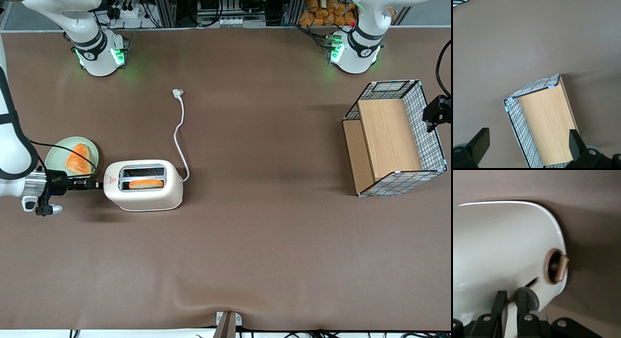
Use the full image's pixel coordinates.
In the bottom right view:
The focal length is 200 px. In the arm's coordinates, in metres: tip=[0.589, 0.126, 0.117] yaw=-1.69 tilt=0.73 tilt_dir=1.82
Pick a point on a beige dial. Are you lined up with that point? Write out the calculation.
Beige dial: pixel (557, 267)
Spot straight below the gripper: (564, 257)
Error right in the picture ~ -0.004 m
Error up in the picture ~ -0.011 m
Picture right, in the arm's axes = (cos(yaw), sin(yaw)) = (cos(-1.69), sin(-1.69)) = (-0.119, -0.993)
Picture up, in the arm's axes = (-sin(yaw), cos(yaw)) = (0.993, -0.119)
Move = error right * picture right + error up * picture up = -0.004 * (-0.119, -0.993) + (-0.011) * (0.993, -0.119) = (-0.010, 0.005) m
New position = tip + move = (0.589, 0.126) + (-0.010, 0.005) = (0.579, 0.131) m
Length of the move = sqrt((-0.010)**2 + 0.005**2) = 0.011 m
Lined up (within 0.02 m)? 0.011 < 0.02, so yes
